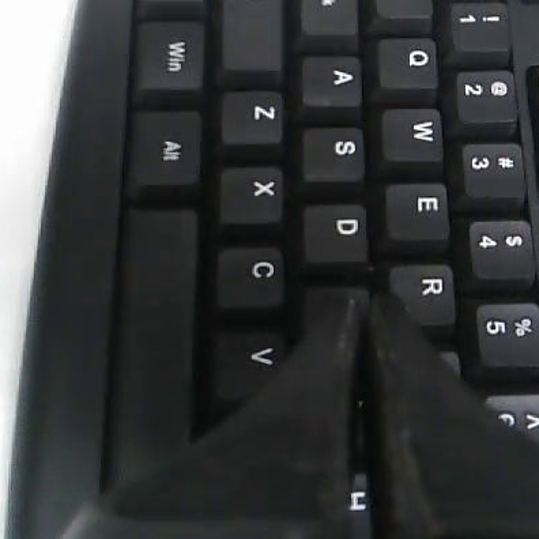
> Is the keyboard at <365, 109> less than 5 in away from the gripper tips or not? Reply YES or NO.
YES
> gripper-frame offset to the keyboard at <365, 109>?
0.1 in right, 1.4 in up and 2.4 in forward
